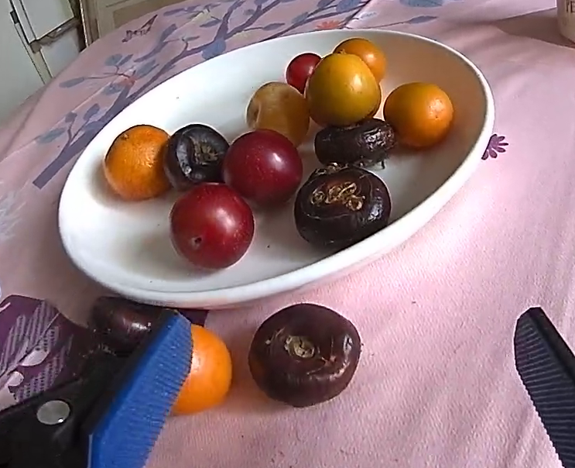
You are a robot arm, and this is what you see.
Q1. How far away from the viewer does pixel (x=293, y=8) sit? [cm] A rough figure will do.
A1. around 51 cm

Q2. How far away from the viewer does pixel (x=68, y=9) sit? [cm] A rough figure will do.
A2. around 140 cm

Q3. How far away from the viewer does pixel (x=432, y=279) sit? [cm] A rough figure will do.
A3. around 20 cm

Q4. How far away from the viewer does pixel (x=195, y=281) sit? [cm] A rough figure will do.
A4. around 23 cm

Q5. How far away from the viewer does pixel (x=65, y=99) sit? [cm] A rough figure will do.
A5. around 51 cm

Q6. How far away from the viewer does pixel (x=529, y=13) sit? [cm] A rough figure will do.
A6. around 35 cm

